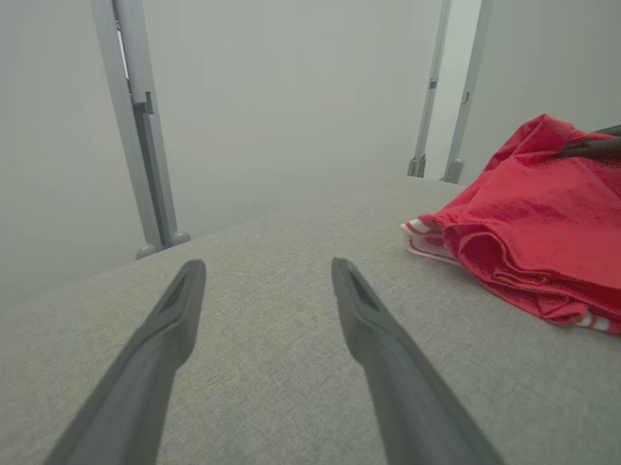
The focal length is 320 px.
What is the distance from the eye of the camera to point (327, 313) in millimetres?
220

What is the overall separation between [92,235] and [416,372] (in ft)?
1.860

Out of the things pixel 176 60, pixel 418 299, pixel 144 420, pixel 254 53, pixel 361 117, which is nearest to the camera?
pixel 144 420

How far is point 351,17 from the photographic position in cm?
75.8

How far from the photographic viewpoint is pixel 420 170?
3.960ft

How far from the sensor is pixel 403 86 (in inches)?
38.93

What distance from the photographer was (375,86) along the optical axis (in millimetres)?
900

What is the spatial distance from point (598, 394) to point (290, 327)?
0.570 feet

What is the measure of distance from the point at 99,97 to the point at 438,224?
1.608ft

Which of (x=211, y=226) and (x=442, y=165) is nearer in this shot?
(x=211, y=226)

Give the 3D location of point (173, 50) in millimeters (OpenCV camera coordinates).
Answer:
(-224, -299, 503)

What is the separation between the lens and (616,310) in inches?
8.23

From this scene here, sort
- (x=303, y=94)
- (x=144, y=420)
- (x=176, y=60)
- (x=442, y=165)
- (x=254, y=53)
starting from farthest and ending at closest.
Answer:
(x=442, y=165)
(x=303, y=94)
(x=254, y=53)
(x=176, y=60)
(x=144, y=420)

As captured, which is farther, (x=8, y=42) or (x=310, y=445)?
(x=8, y=42)

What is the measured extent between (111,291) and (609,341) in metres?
0.360

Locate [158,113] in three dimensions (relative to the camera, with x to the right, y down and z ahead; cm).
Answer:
(-25.7, -20.2, 51.9)

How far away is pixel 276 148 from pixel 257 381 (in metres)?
0.622

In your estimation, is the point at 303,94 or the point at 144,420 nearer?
the point at 144,420

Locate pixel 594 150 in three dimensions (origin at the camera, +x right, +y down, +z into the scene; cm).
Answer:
(24.0, -7.0, 29.1)

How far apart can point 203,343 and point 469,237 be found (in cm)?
20.6

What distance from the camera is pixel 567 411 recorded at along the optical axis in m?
0.167

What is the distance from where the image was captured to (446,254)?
11.38 inches

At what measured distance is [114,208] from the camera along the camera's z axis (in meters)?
0.502
